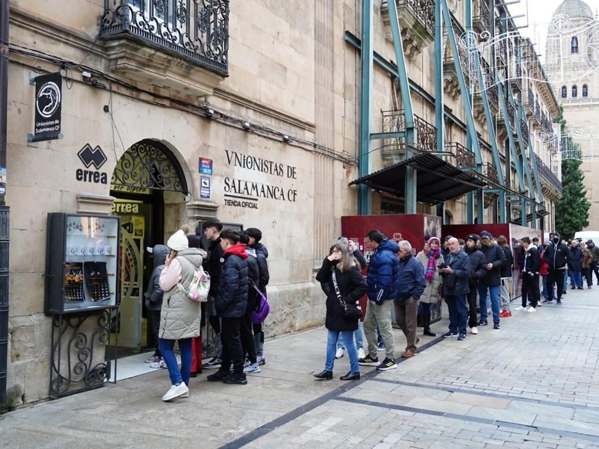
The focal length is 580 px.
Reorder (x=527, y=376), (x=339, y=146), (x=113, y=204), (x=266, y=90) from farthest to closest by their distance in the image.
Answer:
(x=339, y=146) → (x=266, y=90) → (x=113, y=204) → (x=527, y=376)

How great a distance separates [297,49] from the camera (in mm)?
11214

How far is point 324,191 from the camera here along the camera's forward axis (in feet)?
39.2

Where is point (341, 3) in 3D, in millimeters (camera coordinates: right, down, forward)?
(957, -4990, 13002)

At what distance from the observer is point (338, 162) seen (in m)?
12.6

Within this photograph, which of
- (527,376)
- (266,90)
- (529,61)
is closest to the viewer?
(527,376)

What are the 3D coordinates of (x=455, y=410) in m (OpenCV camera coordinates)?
(1.54, 1.84, 5.75)

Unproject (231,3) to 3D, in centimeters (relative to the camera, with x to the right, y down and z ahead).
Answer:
(-110, -355, 926)

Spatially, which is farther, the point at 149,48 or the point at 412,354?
the point at 412,354

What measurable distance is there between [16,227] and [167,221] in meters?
2.88

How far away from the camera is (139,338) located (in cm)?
861

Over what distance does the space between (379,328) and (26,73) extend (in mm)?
5180

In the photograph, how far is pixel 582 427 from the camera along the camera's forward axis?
527 cm

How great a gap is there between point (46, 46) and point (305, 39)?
20.6ft

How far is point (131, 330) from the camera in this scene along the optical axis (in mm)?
8617

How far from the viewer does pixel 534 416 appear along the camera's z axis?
220 inches

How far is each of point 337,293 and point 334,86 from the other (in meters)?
6.80

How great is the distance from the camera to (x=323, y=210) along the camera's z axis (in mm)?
11894

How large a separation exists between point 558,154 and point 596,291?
30.3 metres

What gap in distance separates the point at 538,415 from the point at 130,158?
5.65 metres

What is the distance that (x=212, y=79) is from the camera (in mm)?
8158

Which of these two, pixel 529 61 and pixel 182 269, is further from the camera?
pixel 529 61

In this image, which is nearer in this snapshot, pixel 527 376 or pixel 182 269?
pixel 182 269
